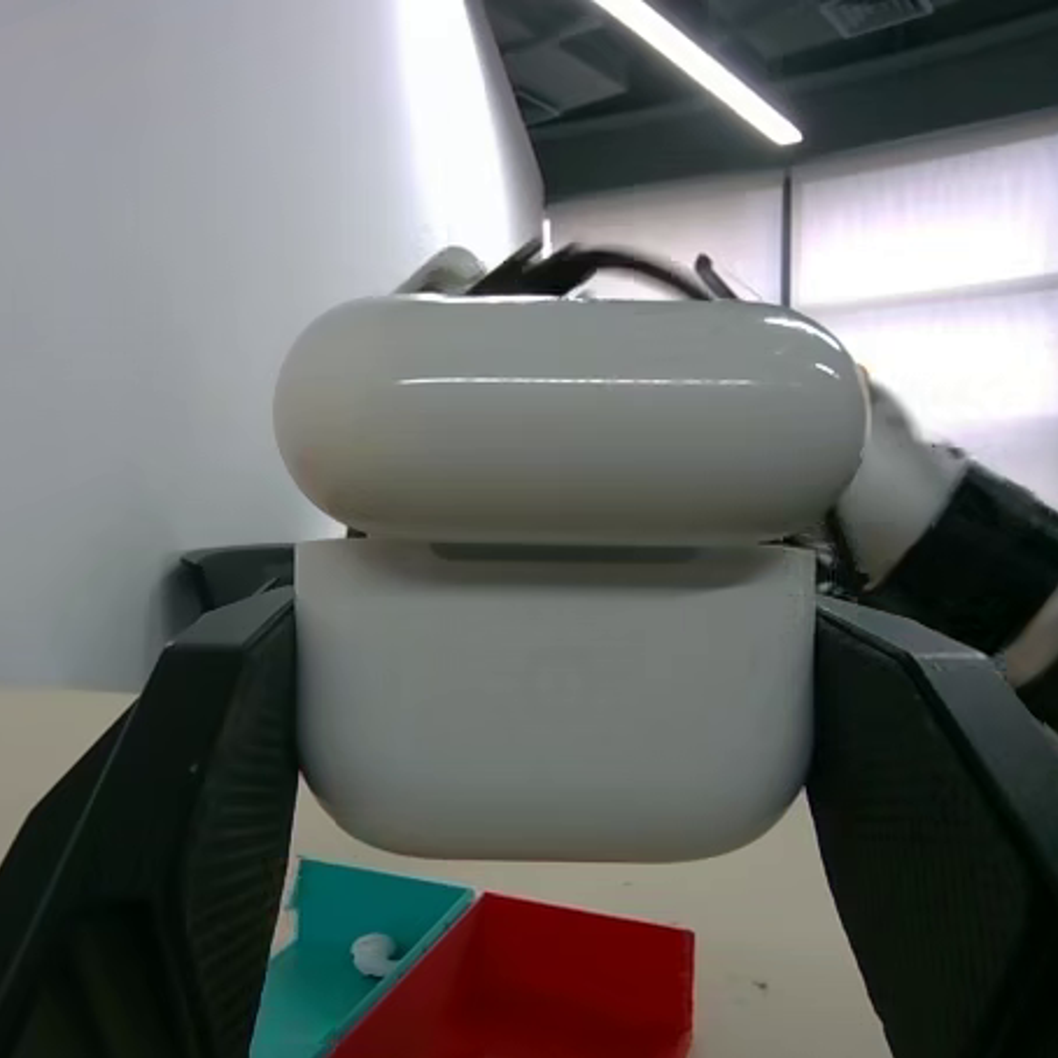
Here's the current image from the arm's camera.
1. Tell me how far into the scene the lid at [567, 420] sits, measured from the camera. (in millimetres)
~75 mm
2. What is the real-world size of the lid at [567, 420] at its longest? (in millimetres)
~51 mm
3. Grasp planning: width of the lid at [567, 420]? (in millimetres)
~21 mm
